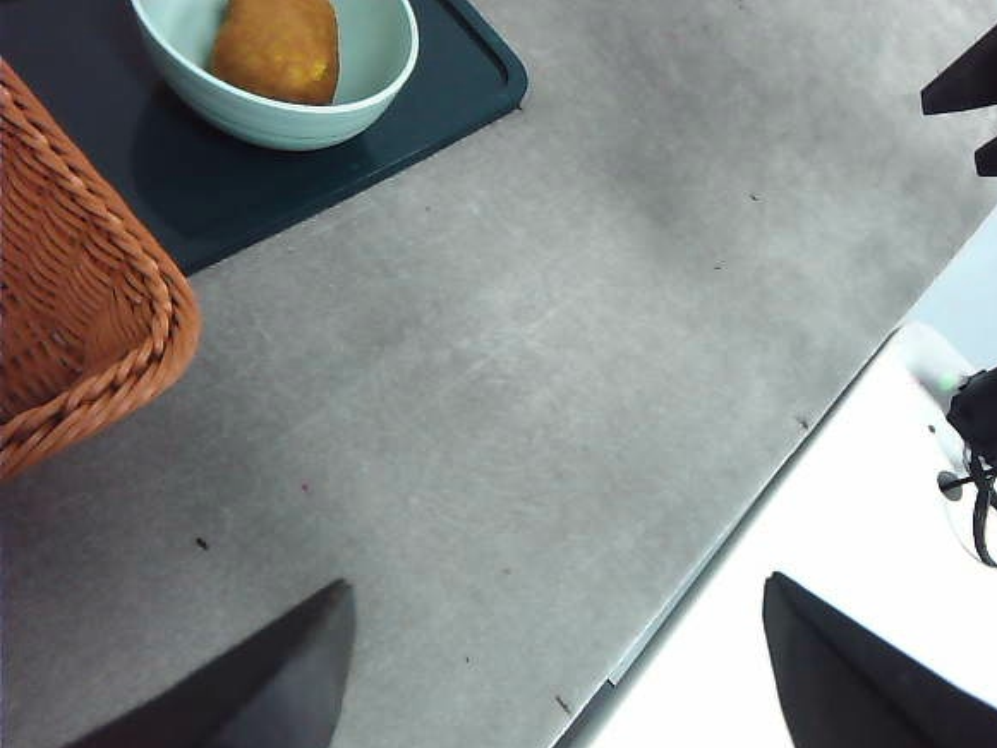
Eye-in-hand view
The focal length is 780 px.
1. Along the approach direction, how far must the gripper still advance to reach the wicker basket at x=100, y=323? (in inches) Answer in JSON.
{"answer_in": 6.5}
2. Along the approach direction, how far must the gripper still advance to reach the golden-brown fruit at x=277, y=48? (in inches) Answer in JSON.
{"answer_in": 10.7}
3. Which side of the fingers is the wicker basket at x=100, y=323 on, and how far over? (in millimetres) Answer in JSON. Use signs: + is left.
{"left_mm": 165}
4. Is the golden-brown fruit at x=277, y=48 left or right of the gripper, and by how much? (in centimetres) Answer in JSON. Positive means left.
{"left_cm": 12.6}
